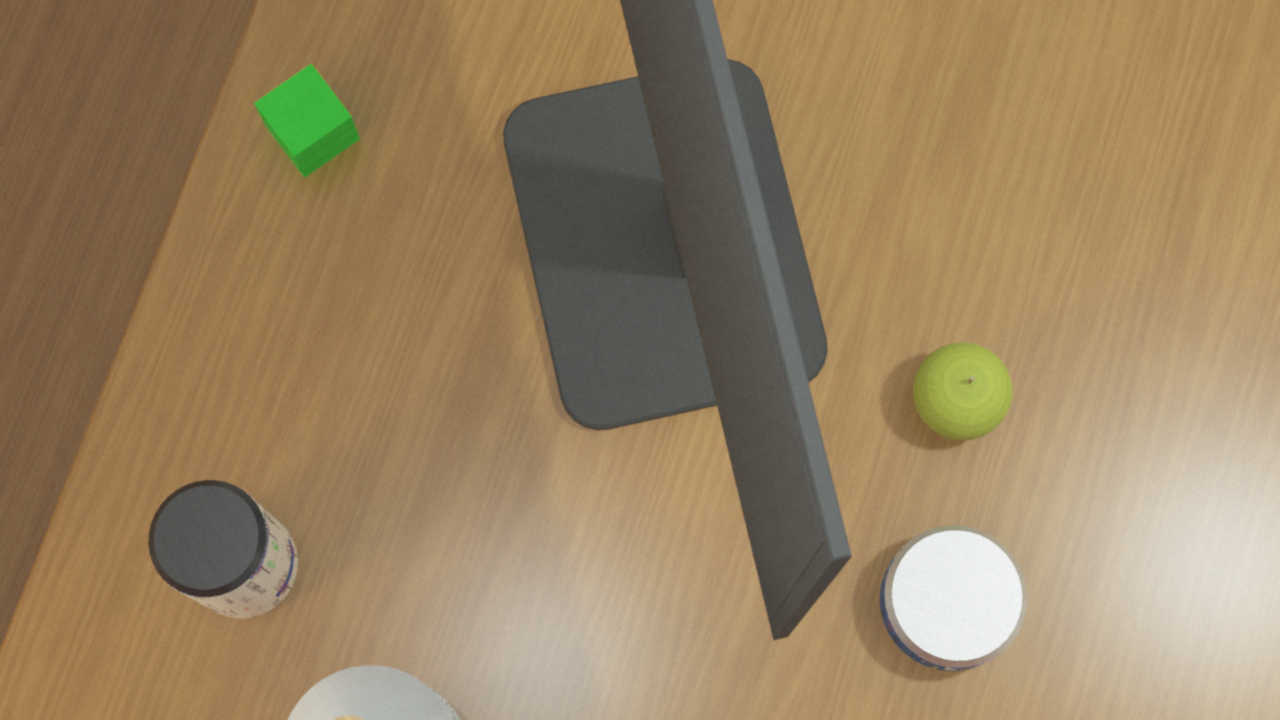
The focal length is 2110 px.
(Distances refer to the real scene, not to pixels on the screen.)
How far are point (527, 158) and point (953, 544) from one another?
1.181 ft

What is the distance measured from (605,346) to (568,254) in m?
0.064

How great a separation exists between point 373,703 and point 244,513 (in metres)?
0.209

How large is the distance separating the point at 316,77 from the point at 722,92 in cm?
52.6

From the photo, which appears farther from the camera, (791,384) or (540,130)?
(540,130)

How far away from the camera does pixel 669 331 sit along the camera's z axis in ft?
4.308

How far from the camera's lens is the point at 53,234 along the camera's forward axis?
1.860 meters

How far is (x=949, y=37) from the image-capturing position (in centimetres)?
136.8

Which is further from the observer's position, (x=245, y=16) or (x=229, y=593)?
(x=245, y=16)

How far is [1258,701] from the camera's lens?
50.18 inches

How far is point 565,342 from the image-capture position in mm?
1311

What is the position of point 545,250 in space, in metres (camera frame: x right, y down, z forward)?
(-0.059, -0.069, 1.324)

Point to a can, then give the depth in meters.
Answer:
[222,549], 1.169 meters

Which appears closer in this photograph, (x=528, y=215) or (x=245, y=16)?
(x=528, y=215)

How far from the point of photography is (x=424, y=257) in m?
1.333

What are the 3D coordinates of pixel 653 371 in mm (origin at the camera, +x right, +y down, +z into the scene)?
(8, 7, 1307)

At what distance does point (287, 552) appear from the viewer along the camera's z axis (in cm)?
124.6

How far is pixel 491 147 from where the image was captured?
4.427 feet

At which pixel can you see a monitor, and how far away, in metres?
[641,288], 1.319 metres
